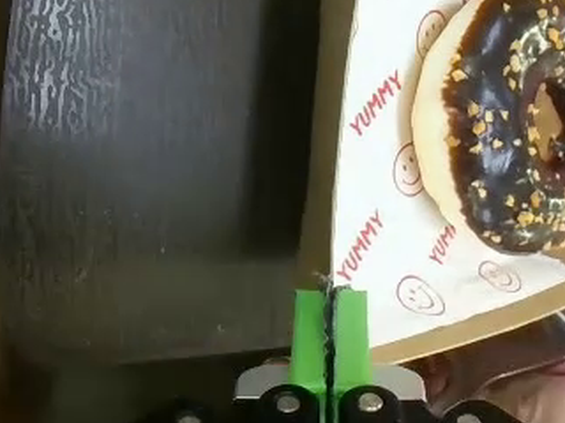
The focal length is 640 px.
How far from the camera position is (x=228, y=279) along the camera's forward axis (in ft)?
0.69

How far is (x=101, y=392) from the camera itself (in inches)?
7.55

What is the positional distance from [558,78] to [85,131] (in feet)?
0.47

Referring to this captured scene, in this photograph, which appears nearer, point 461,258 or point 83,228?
point 83,228

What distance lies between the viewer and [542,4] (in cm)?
17.7

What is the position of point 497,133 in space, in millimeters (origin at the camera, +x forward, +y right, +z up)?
(176, 62, 22)

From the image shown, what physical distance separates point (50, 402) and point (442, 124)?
14.4 cm

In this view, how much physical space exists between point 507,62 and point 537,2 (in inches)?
0.92

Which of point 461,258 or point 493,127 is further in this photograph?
point 461,258

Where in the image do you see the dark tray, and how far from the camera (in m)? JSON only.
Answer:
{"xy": [140, 71], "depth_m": 0.180}

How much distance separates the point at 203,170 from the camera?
0.20 meters

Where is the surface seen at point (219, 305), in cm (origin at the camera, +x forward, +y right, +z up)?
(21.1, -2.1, -3.2)

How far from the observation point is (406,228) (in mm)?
192

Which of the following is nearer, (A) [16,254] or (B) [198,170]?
(A) [16,254]

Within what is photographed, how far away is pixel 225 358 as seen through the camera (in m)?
0.22

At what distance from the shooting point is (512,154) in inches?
7.07

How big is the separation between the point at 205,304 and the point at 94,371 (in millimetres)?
43

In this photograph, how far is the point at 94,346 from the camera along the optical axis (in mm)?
191
